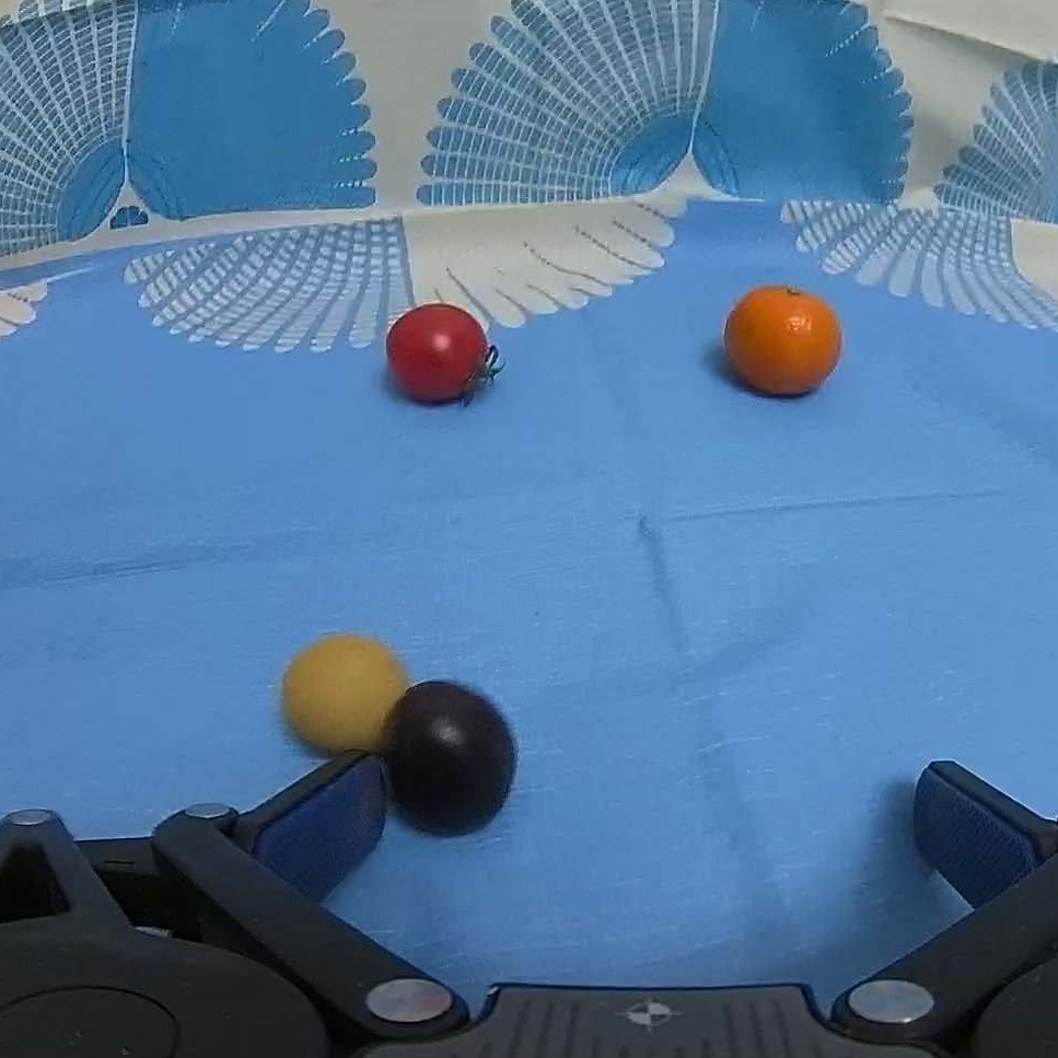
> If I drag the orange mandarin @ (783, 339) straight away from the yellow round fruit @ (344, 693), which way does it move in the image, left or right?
right
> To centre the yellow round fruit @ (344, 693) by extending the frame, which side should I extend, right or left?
left
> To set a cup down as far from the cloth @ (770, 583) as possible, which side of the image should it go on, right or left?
left
